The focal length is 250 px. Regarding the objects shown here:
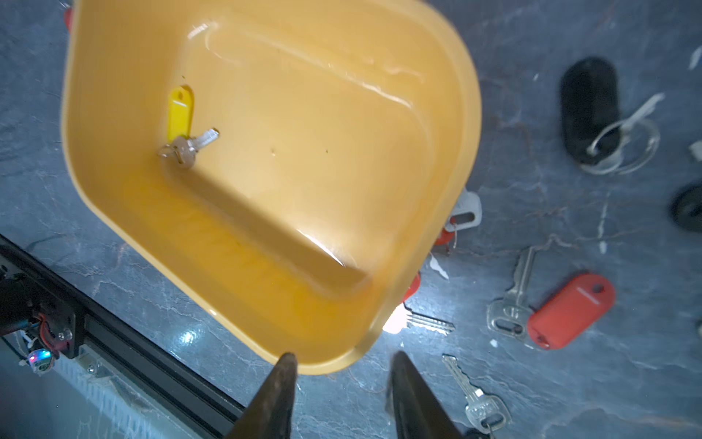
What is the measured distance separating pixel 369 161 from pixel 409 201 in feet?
0.118

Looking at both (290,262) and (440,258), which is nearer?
(440,258)

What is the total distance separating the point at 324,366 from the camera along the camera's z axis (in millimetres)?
124

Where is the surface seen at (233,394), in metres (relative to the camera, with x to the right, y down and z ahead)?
(-0.106, 0.158, 0.236)

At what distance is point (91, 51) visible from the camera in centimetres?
16.2

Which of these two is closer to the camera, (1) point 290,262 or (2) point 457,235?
(2) point 457,235

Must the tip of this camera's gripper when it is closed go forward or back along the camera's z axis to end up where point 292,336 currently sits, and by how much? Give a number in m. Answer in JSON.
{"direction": "forward", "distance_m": 0.049}

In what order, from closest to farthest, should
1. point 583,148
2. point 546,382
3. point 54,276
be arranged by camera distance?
point 583,148 < point 546,382 < point 54,276

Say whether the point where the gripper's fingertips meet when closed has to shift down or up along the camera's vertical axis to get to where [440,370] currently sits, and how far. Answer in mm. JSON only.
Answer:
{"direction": "down", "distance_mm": 48}

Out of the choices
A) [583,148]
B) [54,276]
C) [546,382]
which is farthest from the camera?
[54,276]

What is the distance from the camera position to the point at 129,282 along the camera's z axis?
10.58 inches

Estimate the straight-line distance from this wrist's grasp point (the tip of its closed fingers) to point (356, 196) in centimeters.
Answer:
10.0

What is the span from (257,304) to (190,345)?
0.154 m

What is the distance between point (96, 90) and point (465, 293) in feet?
0.930

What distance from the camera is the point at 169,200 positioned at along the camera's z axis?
20.3 centimetres

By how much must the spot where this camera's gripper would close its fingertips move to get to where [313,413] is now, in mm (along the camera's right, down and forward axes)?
(-26, 104, 113)

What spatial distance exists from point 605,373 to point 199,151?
31.2 cm

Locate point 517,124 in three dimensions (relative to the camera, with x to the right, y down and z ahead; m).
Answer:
(0.099, -0.050, 0.140)

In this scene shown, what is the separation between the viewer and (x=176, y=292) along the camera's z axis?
0.246 metres

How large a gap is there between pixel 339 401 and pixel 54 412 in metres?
0.453

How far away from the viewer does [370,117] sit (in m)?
0.161

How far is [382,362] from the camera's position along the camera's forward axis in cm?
18.3

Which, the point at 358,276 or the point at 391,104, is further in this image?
the point at 358,276

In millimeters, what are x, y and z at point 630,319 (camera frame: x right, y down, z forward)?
(156, 51, 133)

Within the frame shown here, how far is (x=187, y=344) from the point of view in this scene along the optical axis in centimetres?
25.0

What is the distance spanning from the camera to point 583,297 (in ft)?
0.447

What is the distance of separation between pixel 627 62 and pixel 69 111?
1.075ft
